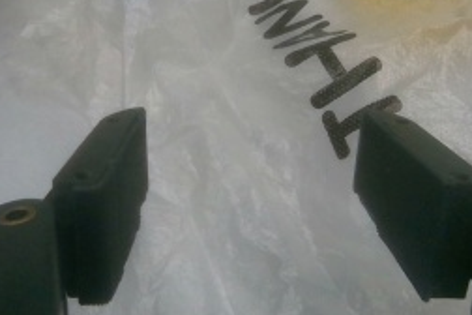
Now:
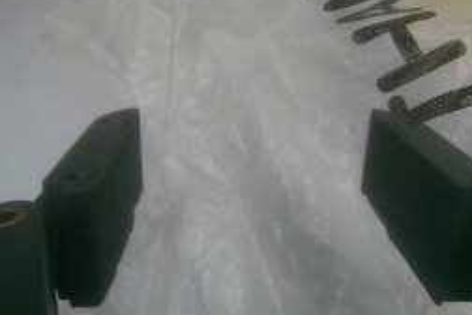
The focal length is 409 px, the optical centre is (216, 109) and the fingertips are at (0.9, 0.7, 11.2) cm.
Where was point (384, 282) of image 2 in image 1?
[328, 283]
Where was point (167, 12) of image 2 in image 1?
[120, 49]
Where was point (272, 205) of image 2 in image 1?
[222, 221]
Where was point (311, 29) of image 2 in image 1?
[252, 56]
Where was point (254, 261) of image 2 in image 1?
[208, 275]
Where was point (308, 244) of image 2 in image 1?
[254, 255]
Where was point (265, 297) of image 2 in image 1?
[218, 308]
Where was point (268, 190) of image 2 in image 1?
[218, 207]
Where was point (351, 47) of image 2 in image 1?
[285, 70]
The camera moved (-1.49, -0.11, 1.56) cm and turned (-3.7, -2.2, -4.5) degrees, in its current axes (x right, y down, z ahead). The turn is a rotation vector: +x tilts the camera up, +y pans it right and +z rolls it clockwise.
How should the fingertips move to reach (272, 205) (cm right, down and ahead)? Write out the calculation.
Same point in image 1: (222, 221)
Lens distortion: small
Without the rotation = (222, 221) rotated by (3.7, 2.2, 4.5) degrees = (230, 194)
Parallax in x = 230 − 272 = -42 px
Pixels from centre = 230 − 216 = 14 px
Depth = (focal length × move right − pixels from centre × move ahead) / parallax = (409 × (-1.49) − 14 × 1.56) / (-42) = (-609.41 − 21.84) / (-42) = -631.25 / (-42) = 15.0 cm
Right of the camera = (x − centre x) × depth / focal length = (272 − 216) × 15.0 / 409 = 2.1 cm
Down from the camera = (y − centre y) × depth / focal length = (205 − 109) × 15.0 / 409 = 3.5 cm
From the fingertips = (right, down, depth) − fingertips = (2.1, 3.5, 15.0) − (0.9, 0.7, 11.2) = (1.2, 2.8, 3.8) cm
Would the fingertips close on that exact spot? no
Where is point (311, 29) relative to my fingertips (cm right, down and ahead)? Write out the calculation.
Same point in image 1: (252, 56)
Lens distortion: small
Without the rotation = (252, 56) rotated by (3.7, 2.2, 4.5) degrees = (273, 32)
Parallax in x = 273 − 311 = -38 px
Pixels from centre = 273 − 216 = 57 px
Depth = (focal length × move right − pixels from centre × move ahead) / parallax = (409 × (-1.49) − 57 × 1.56) / (-38) = (-609.41 − 88.92) / (-38) = -698.33 / (-38) = 18.4 cm
Right of the camera = (x − centre x) × depth / focal length = (311 − 216) × 18.4 / 409 = 4.3 cm
Down from the camera = (y − centre y) × depth / focal length = (29 − 109) × 18.4 / 409 = -3.6 cm
From the fingertips = (right, down, depth) − fingertips = (4.3, -3.6, 18.4) − (0.9, 0.7, 11.2) = (3.4, -4.3, 7.2) cm
Would the fingertips close on that exact spot? no
